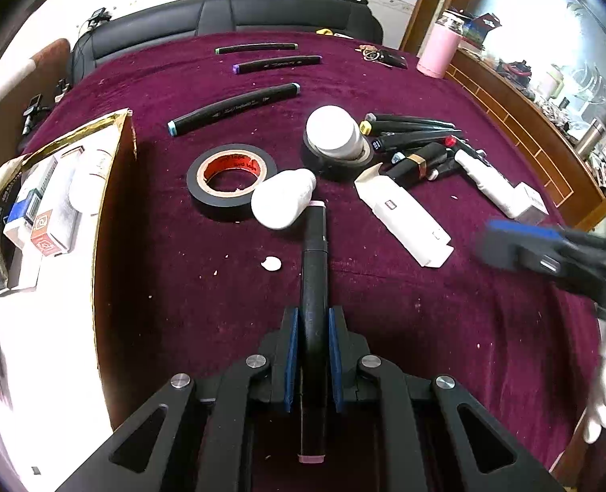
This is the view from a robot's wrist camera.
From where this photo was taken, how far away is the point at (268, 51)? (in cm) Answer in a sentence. The photo places the point at (268, 51) at a depth of 31.9 cm.
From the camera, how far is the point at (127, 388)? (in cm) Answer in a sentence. From the lens, the point at (127, 388) is about 9.1 cm away.
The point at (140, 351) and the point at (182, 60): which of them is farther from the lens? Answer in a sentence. Of the point at (140, 351) and the point at (182, 60), the one farther from the camera is the point at (182, 60).
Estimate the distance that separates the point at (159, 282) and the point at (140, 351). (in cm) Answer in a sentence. As the crow flies, the point at (159, 282) to the point at (140, 351) is 4.2 cm.
